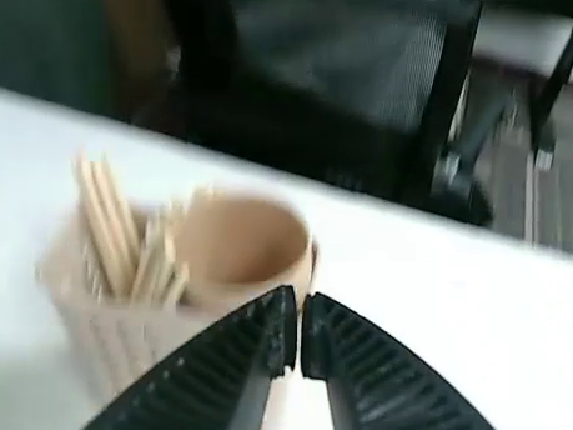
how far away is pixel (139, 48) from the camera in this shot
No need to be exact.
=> 53 inches
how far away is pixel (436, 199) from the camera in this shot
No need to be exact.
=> 34 inches
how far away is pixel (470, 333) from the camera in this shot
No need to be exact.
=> 19 inches
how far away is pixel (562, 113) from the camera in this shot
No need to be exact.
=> 76 inches
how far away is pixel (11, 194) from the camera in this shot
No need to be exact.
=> 22 inches
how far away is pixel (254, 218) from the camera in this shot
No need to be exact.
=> 12 inches
